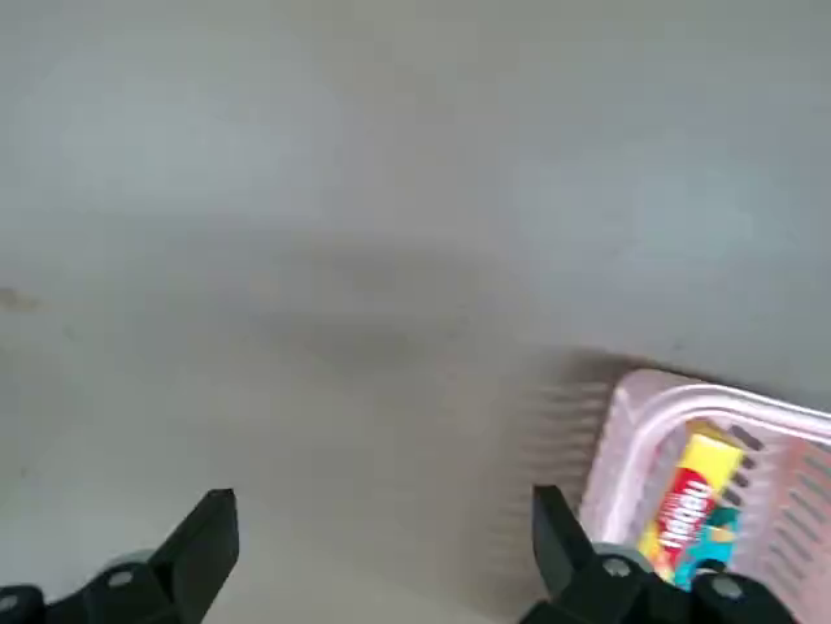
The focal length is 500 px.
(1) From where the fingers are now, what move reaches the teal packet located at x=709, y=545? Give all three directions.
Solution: For the jaws to reach the teal packet located at x=709, y=545, they need to travel 257 mm right, 173 mm down and 252 mm forward.
